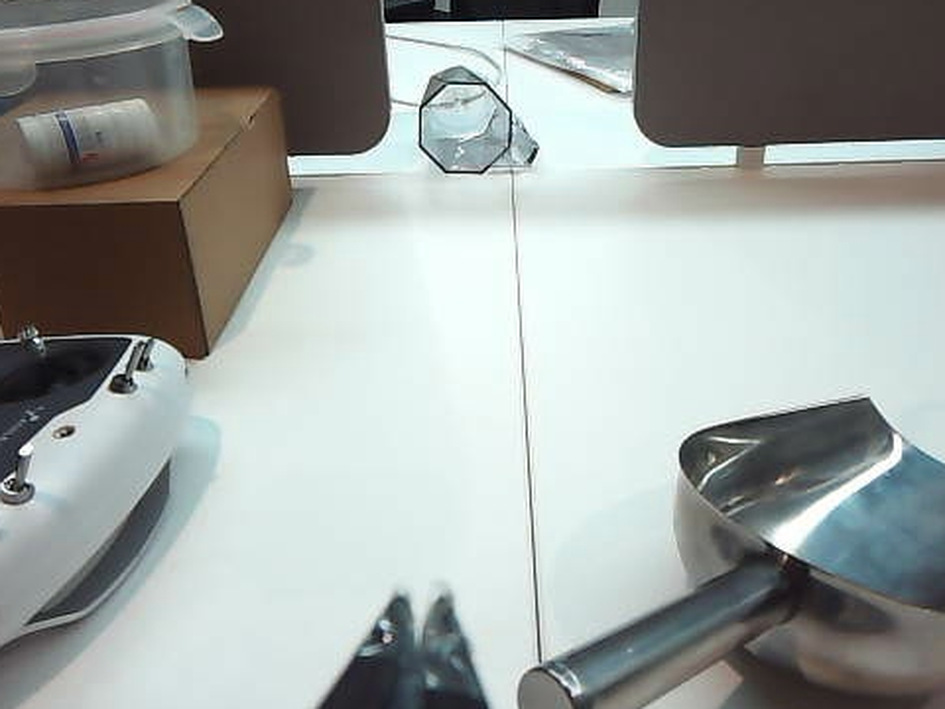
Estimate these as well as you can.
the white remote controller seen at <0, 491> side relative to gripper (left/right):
Left
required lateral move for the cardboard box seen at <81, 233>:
Left
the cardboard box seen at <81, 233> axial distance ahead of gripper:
239mm
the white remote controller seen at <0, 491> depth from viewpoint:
288mm
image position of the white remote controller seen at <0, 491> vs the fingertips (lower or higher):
Higher
